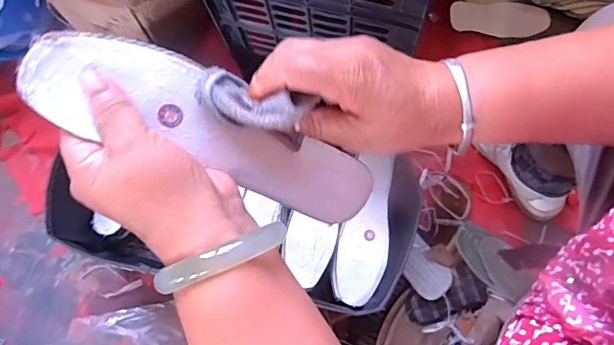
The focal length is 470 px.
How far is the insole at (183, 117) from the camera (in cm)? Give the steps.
Endpoints: (21, 61), (373, 181)
Real size ≈ 23.2 cm
Apparent size = √((373 - 21)² + (181 - 61)²) = 372 px
Distance = focal length × real size / apparent size = 470 × 23.2 / 372 = 29.3 cm
